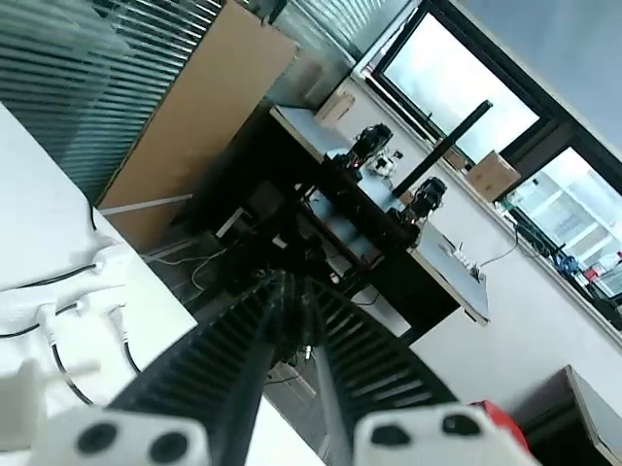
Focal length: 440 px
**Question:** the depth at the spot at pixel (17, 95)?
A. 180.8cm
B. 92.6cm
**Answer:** B.

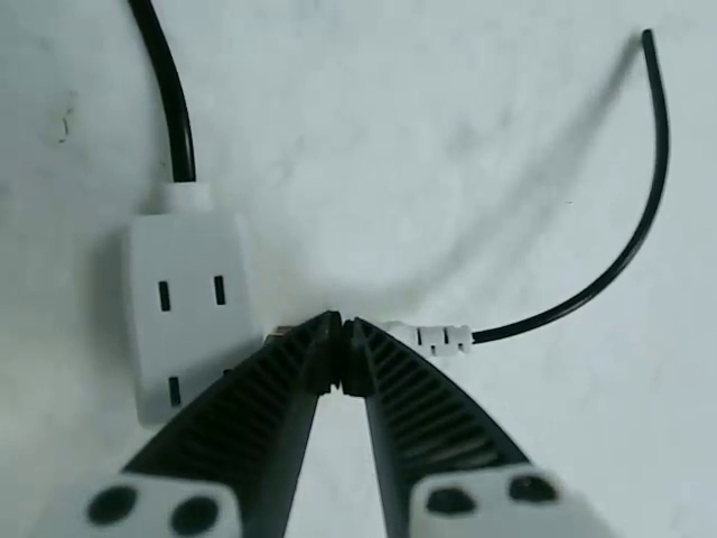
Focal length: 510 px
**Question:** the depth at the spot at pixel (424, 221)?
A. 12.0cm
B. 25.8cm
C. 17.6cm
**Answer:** C.

